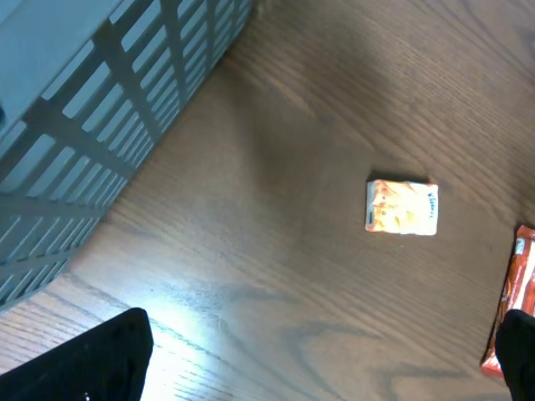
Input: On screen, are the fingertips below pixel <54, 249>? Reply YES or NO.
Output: YES.
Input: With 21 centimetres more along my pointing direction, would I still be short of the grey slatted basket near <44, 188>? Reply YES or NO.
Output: NO.
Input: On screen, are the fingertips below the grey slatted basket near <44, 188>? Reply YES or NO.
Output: YES.
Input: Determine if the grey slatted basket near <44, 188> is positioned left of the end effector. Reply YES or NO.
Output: YES.
